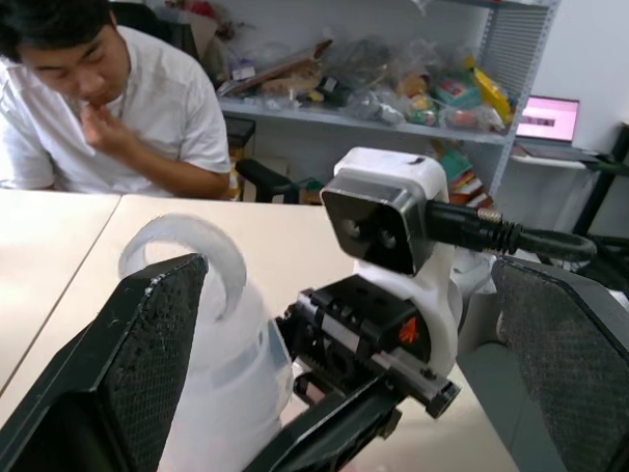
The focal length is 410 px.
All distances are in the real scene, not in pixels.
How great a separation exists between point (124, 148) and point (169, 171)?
104 mm

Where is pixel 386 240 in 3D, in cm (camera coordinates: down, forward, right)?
(0.2, 16.3, 2.9)

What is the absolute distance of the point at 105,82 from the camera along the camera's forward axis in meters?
0.700

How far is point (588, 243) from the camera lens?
139 millimetres

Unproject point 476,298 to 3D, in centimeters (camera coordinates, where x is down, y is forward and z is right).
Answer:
(3.5, 23.0, 9.2)

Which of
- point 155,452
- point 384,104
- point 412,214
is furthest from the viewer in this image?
point 384,104

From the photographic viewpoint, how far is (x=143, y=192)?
0.899 metres

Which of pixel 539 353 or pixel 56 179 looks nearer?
pixel 539 353

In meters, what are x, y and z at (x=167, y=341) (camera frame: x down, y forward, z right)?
(0.020, 0.077, -0.028)

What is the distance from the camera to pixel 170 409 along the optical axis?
75 mm

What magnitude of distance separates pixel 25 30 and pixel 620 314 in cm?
77.2

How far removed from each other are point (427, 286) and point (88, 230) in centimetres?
46.8

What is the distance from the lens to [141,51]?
31.24 inches

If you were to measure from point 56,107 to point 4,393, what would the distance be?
0.664m

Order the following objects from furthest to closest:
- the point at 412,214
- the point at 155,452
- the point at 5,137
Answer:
the point at 5,137
the point at 412,214
the point at 155,452

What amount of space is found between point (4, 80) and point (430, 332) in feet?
2.973

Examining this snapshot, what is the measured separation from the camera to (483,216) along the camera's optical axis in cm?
14.4

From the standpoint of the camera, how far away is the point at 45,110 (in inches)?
30.47

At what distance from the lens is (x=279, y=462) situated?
4.70 inches

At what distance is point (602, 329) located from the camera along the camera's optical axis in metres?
0.065

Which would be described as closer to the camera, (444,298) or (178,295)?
(178,295)

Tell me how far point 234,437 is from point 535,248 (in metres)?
0.117

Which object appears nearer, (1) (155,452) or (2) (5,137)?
(1) (155,452)
